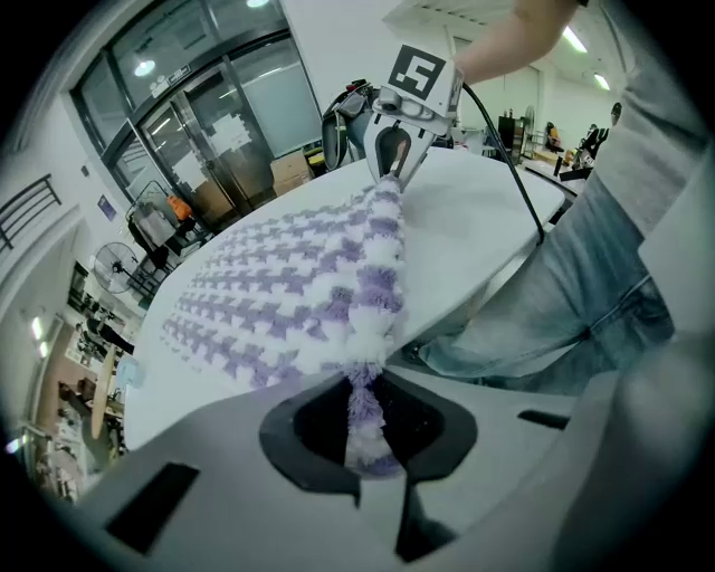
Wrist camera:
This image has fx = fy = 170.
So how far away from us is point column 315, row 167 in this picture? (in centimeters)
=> 206.6 cm.
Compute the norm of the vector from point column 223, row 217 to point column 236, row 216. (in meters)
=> 0.241 m.
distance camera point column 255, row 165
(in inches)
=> 85.0 in.
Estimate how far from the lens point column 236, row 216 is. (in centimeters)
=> 260.6 cm.
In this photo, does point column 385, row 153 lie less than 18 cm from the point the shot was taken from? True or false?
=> False.
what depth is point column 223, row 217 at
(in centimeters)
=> 251.6 cm.
